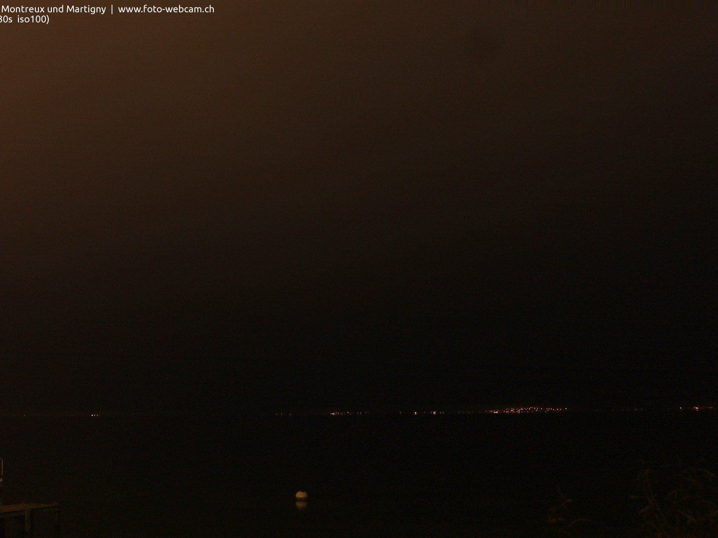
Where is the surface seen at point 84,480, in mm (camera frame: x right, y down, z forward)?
(-16976, 13119, 48972)

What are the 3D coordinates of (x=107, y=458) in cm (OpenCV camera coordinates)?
(-2260, 1699, 7111)

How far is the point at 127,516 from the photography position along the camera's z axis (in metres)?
33.2

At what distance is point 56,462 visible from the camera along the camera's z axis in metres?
65.1

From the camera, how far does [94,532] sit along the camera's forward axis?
94.8 feet

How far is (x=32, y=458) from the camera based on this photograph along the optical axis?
69.5m

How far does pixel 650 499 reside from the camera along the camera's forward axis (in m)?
8.38

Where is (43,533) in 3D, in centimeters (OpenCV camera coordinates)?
(-1077, 903, 2706)

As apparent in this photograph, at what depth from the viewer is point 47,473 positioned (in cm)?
5403

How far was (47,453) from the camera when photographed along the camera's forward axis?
77271 millimetres

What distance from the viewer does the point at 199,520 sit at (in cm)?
3271

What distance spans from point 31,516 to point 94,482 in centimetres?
2802

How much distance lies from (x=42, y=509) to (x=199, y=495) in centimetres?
2113

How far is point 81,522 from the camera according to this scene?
3157 cm
